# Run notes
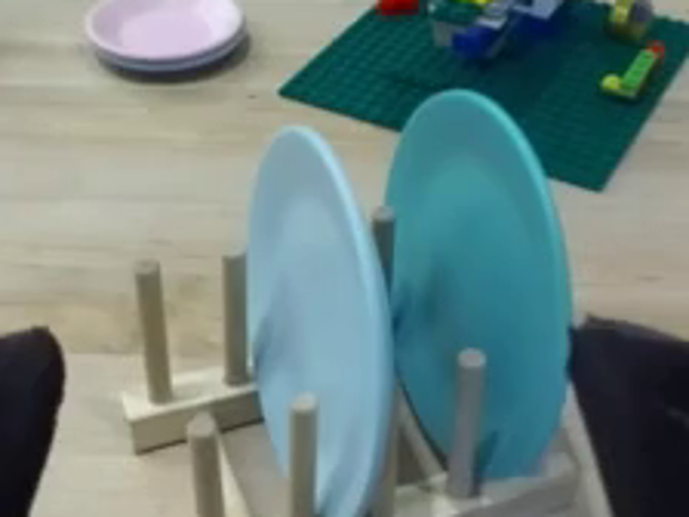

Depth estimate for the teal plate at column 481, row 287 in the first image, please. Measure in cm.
roughly 32.0 centimeters
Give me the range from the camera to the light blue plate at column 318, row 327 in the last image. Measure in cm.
roughly 31.4 centimeters
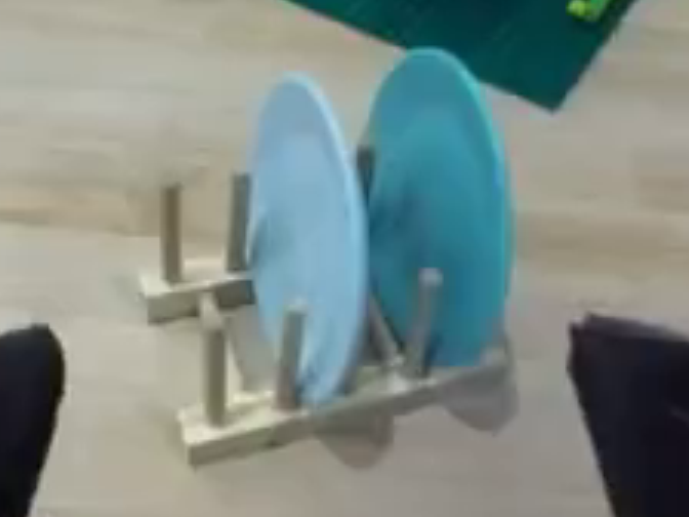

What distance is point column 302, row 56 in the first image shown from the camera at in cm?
roughly 56.8 centimeters
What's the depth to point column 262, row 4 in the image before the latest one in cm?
roughly 60.8 centimeters
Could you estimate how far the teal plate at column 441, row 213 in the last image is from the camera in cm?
roughly 39.6 centimeters
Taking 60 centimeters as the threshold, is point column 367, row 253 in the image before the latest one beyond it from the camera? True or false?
false
